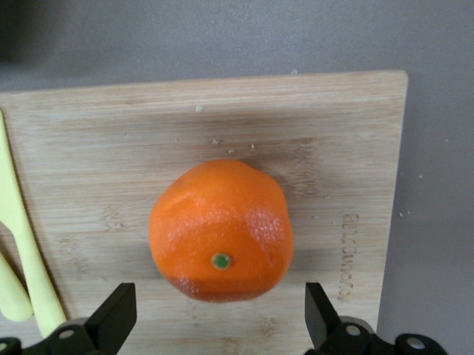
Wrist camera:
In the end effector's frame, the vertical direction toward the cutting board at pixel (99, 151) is up.
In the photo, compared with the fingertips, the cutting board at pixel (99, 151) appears higher.
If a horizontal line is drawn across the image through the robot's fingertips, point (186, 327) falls below it.
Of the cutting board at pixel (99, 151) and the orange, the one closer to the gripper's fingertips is the orange.
